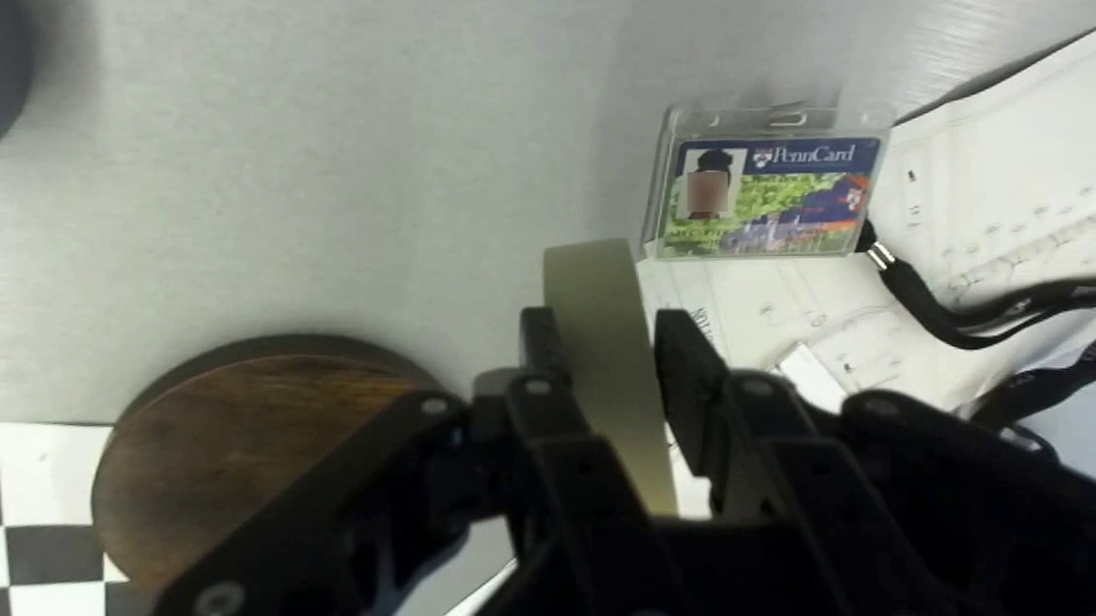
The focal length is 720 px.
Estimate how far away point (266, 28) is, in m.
0.241
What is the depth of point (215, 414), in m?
0.297
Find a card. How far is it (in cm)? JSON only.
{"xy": [765, 199], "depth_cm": 31.2}
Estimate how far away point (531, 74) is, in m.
0.269
